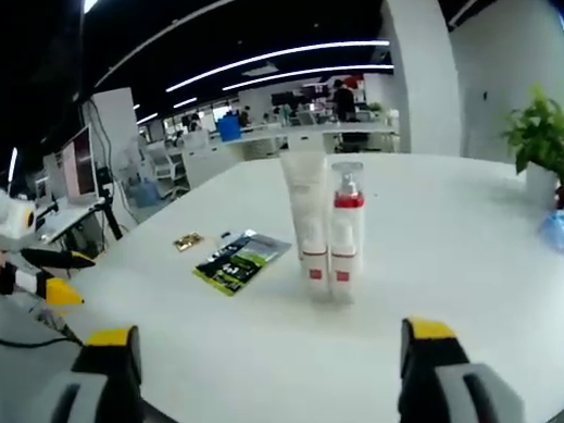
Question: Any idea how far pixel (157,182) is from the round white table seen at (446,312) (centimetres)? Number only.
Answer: 387.0

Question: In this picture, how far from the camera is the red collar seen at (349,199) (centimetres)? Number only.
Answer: 26.3

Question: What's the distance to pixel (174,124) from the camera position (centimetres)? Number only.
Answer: 496.9

